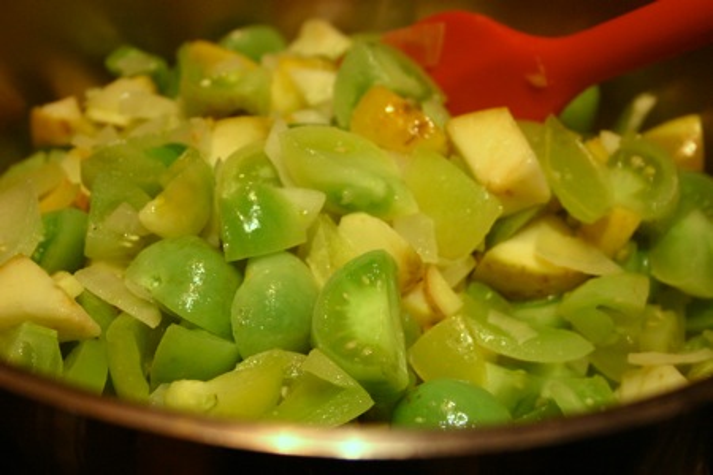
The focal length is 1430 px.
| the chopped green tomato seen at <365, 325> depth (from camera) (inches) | 15.1 |
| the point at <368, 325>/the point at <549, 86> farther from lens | point at <549, 86> |
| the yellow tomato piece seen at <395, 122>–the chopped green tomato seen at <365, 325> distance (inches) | 3.2 |
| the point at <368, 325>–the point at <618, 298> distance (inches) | 3.0 |
